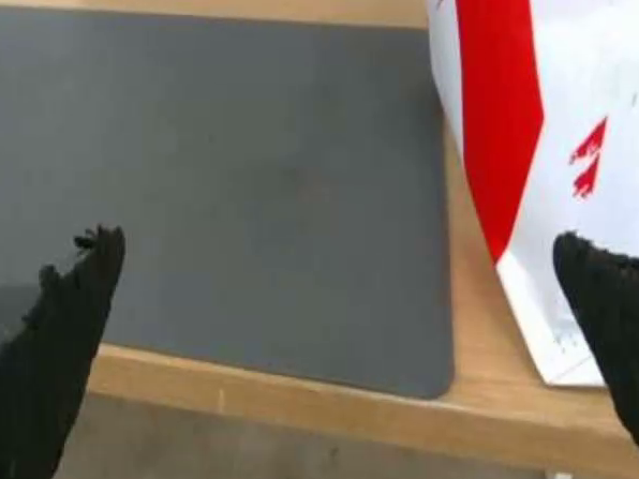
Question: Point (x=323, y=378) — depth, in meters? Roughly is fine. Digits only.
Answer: 0.25

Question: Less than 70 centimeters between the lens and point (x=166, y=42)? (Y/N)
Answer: Y

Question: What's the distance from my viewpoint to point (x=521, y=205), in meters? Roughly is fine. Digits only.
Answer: 0.24

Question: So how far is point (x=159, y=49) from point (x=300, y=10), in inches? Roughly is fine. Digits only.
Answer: 7

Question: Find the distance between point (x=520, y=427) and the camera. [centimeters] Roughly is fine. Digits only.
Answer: 24

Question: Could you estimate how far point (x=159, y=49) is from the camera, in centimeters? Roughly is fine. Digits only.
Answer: 52

